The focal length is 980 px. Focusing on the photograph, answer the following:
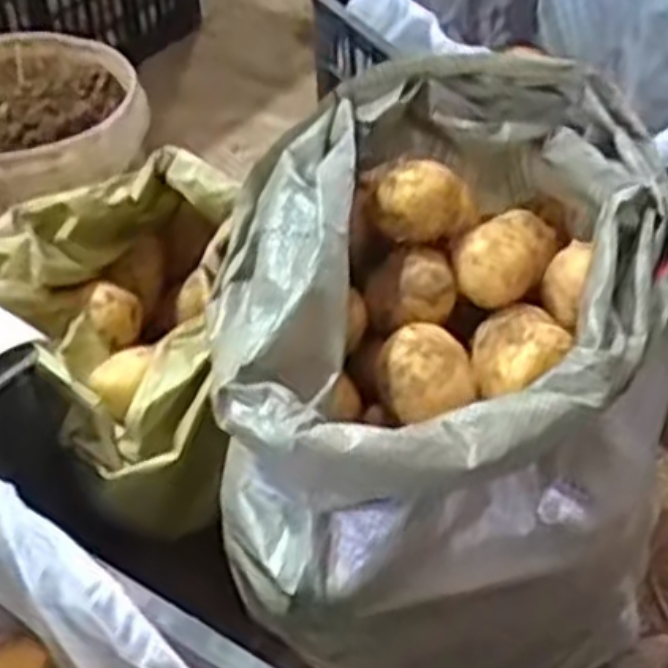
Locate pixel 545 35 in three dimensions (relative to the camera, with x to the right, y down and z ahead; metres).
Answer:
(0.281, -0.396, 1.292)

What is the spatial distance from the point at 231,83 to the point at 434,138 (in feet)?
3.17

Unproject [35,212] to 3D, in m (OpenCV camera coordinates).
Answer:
(-0.262, -0.107, 0.870)

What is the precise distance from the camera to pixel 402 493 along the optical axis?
1.691ft

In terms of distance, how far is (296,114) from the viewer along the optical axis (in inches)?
61.30

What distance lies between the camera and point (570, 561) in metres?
0.58

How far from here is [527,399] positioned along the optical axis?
1.702ft

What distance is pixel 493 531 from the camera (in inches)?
21.75

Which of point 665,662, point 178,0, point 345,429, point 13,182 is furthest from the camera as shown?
point 178,0

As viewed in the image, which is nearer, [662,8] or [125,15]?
[662,8]

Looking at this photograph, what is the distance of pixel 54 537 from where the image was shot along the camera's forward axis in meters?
0.55

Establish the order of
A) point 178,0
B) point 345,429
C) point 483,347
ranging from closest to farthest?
point 345,429 → point 483,347 → point 178,0

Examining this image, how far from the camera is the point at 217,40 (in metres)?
1.71

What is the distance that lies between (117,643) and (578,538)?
10.44 inches

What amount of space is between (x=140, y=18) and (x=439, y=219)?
3.680 feet

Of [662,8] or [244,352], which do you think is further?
[662,8]

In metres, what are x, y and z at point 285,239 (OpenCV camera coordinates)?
(-0.029, -0.056, 0.586)

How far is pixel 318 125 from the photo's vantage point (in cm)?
64.3

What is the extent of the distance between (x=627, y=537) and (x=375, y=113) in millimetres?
321

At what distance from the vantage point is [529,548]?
55.8 centimetres

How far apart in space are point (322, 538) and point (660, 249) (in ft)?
0.90

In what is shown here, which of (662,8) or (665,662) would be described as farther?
(662,8)

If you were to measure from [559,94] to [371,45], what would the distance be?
1.422 ft
